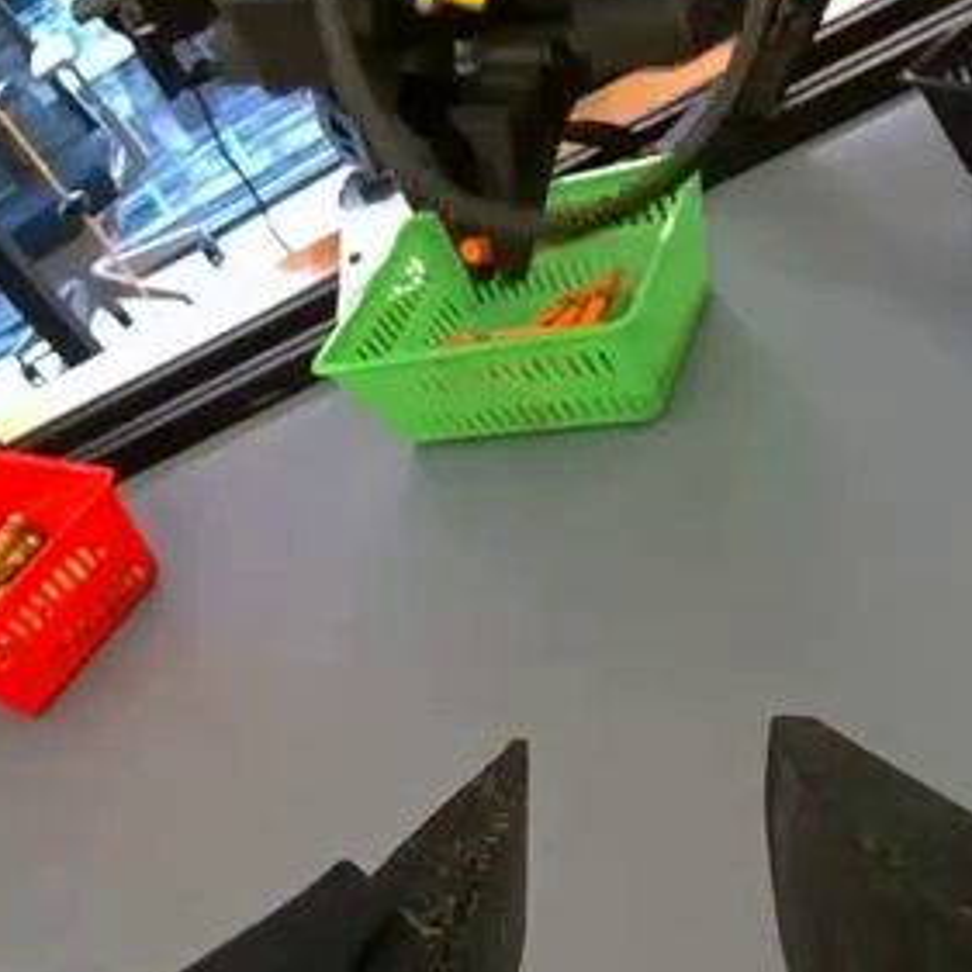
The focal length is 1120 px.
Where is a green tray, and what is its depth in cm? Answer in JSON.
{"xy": [572, 378], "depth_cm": 43.4}
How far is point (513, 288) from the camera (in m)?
0.539
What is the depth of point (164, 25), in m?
0.914
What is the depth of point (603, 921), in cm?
30.7
